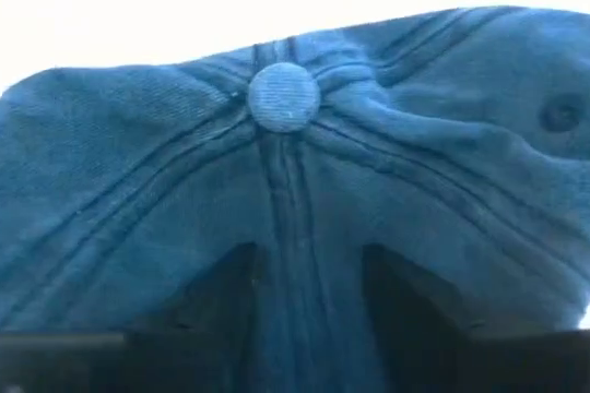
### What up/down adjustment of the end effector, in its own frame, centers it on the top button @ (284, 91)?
You'd move 0.049 m up.

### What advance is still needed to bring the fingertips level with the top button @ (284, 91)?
Estimated 0.011 m.

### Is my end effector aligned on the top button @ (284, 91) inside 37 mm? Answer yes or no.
No

